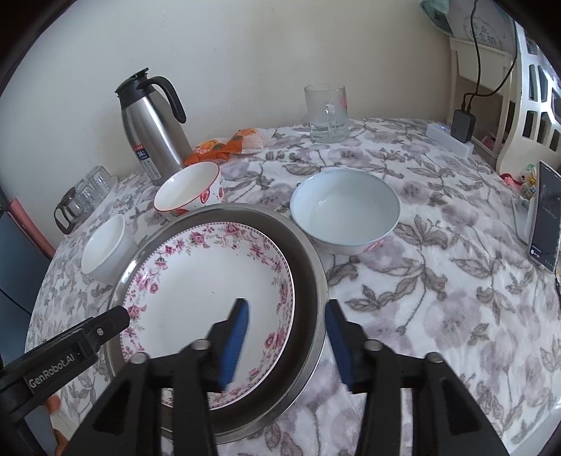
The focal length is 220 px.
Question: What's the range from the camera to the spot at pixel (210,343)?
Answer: 7.7 centimeters

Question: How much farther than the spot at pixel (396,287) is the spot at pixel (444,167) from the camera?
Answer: 9.7 centimeters

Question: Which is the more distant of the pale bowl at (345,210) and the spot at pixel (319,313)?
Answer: the pale bowl at (345,210)

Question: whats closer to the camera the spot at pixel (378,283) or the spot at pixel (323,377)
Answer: the spot at pixel (323,377)

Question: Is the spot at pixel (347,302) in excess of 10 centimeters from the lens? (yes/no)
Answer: yes

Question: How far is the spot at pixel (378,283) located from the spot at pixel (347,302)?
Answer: 3.7 centimeters

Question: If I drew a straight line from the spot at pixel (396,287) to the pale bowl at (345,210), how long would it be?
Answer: 10.2 centimeters

